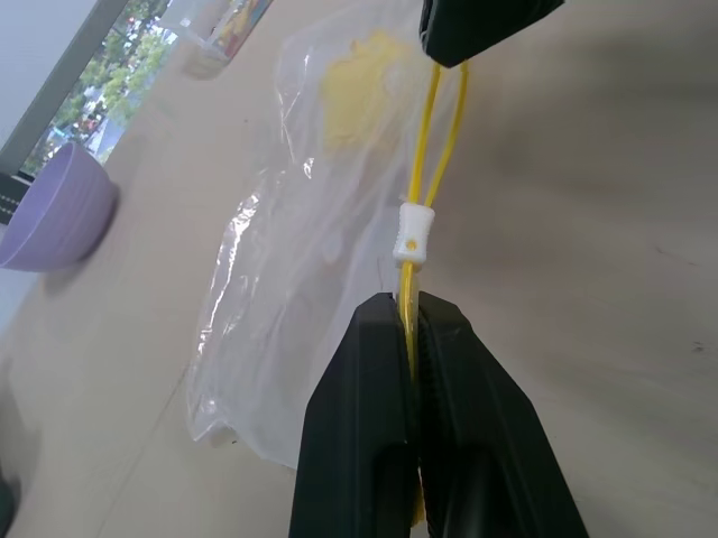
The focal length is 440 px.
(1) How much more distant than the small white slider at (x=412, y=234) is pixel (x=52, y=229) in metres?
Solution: The front-to-back separation from the small white slider at (x=412, y=234) back to pixel (x=52, y=229) is 0.241 meters.
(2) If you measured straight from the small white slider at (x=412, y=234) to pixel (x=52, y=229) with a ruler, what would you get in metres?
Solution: Going straight from the small white slider at (x=412, y=234) to pixel (x=52, y=229) covers 0.344 meters.
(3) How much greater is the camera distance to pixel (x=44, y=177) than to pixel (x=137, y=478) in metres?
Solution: The depth of pixel (x=44, y=177) minus the depth of pixel (x=137, y=478) comes out to 0.188 meters.
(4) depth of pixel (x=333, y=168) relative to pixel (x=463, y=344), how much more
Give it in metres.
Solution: The depth of pixel (x=333, y=168) minus the depth of pixel (x=463, y=344) comes out to 0.111 meters.
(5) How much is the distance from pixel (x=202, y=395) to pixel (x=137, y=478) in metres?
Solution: The vector from pixel (x=202, y=395) to pixel (x=137, y=478) has a length of 0.061 meters.
